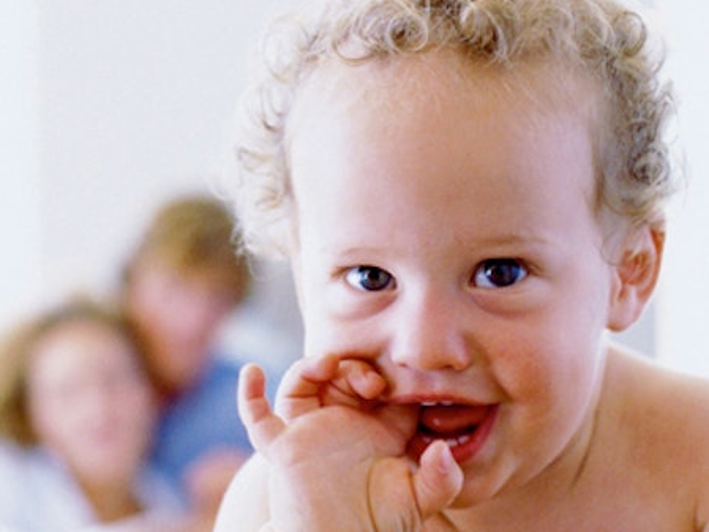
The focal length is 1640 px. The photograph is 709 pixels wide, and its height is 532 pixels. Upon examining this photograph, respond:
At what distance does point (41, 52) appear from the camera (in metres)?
3.67

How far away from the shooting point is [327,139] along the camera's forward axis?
731mm

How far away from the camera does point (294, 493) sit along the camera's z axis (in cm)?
70

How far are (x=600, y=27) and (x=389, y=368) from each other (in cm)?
19

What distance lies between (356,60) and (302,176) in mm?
57

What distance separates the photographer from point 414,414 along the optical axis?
0.73m

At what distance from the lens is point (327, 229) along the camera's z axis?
0.72 meters

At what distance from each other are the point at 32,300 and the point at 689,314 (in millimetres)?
1709

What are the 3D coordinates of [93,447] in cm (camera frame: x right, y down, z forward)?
(-48, 34, 303)

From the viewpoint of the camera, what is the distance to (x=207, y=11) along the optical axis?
146 inches

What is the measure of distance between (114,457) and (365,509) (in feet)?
7.89

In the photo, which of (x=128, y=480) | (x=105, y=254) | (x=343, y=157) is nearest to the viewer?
(x=343, y=157)

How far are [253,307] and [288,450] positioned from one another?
2.67m

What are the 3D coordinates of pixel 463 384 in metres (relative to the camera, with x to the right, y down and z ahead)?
(0.05, 0.05, 0.72)

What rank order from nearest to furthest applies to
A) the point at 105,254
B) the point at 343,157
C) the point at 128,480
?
the point at 343,157 < the point at 128,480 < the point at 105,254

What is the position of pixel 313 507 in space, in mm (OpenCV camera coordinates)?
(-18, 104, 699)

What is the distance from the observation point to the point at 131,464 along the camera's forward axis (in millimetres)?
3078

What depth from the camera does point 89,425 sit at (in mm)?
3017

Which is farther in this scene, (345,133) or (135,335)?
(135,335)

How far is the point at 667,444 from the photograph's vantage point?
82 cm

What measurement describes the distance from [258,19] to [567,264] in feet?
10.1

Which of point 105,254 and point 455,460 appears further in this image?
point 105,254

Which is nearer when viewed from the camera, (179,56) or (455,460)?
(455,460)
